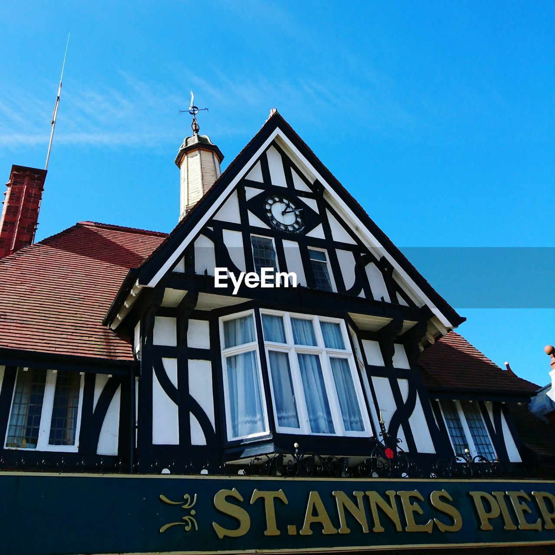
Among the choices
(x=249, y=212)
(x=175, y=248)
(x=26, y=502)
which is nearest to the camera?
(x=26, y=502)

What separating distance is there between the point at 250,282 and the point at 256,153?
374cm

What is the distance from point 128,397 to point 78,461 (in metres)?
1.49

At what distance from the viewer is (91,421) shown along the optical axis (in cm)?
1041

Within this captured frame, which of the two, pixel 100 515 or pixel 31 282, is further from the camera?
pixel 31 282

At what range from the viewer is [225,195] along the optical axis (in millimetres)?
13062

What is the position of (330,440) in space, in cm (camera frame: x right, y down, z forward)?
(94, 292, 1051)

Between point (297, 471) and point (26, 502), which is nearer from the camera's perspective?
point (26, 502)

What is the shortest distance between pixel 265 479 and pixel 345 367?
3578 millimetres

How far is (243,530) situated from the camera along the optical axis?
838 centimetres

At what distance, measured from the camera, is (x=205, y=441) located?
405 inches

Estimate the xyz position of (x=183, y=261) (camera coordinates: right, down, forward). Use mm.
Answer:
(-1906, -329, 11883)

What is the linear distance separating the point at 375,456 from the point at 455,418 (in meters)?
4.07

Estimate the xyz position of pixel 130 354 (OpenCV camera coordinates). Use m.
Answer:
(-2.87, 1.51, 11.50)

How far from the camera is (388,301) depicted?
44.8 ft

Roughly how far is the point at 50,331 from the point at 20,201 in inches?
280

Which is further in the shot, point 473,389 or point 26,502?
point 473,389

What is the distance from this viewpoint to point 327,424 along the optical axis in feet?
35.6

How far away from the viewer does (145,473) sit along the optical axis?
8.30 m

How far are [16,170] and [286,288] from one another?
9851 mm

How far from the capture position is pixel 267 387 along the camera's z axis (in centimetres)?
1061

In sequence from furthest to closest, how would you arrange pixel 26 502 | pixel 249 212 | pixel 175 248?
pixel 249 212
pixel 175 248
pixel 26 502

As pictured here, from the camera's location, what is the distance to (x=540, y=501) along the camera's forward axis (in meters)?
11.0
